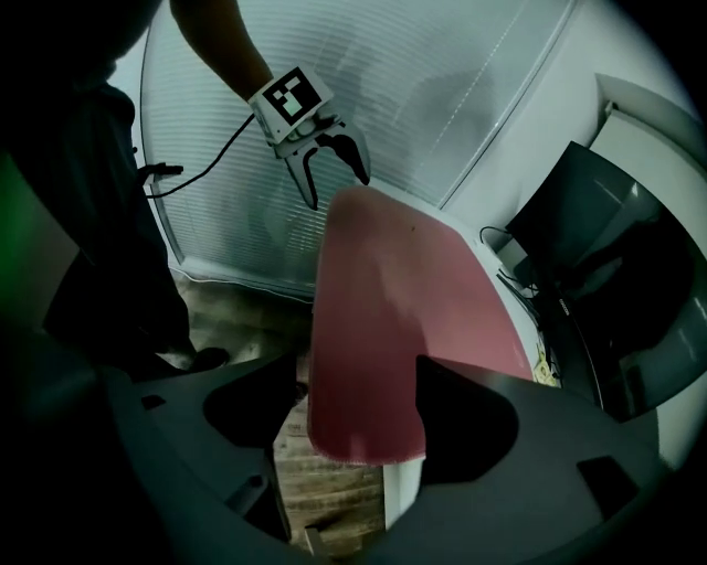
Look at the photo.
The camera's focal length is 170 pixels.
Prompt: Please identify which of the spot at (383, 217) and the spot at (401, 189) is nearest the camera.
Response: the spot at (383, 217)

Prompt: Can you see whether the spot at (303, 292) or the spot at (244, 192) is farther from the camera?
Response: the spot at (303, 292)

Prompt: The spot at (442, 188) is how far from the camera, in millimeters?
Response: 530 millimetres

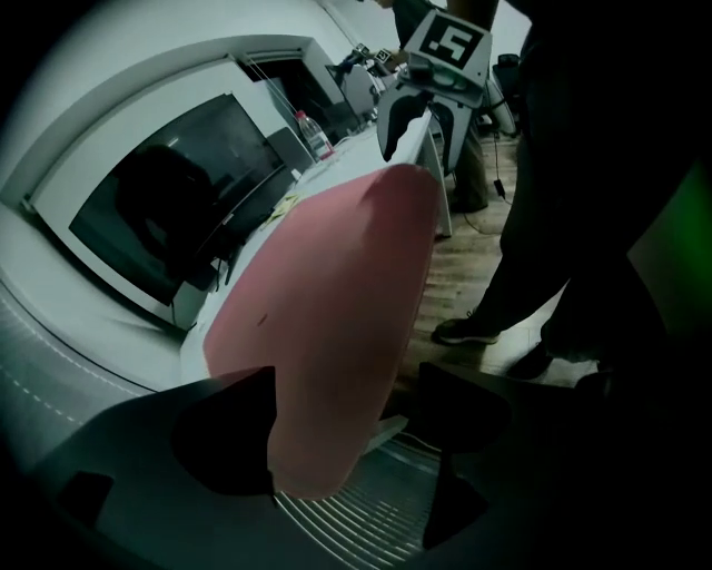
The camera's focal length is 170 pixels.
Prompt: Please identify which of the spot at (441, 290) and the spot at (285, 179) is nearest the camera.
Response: the spot at (285, 179)

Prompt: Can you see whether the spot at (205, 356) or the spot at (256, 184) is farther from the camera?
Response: the spot at (256, 184)

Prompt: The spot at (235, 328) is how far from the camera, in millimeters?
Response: 236 millimetres

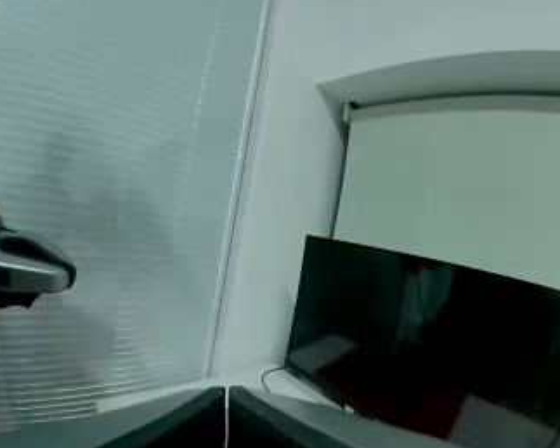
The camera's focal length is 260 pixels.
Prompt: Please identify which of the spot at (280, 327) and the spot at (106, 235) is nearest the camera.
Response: the spot at (106, 235)

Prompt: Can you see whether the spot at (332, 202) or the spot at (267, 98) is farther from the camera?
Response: the spot at (332, 202)

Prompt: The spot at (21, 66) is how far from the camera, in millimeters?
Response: 329 millimetres

